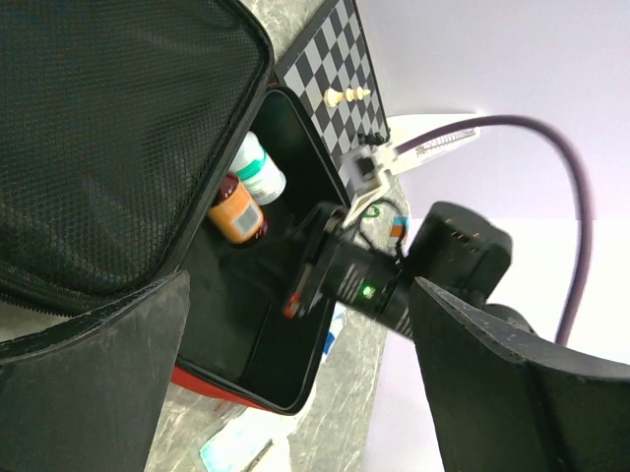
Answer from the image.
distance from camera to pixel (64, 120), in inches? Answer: 7.4 in.
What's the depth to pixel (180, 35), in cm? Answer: 25.0 cm.
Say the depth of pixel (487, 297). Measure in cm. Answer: 29.3 cm.
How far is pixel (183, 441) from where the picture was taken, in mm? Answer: 359 mm.
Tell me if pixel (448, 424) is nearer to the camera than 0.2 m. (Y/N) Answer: Y.
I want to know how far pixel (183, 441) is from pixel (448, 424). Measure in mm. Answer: 331 mm.
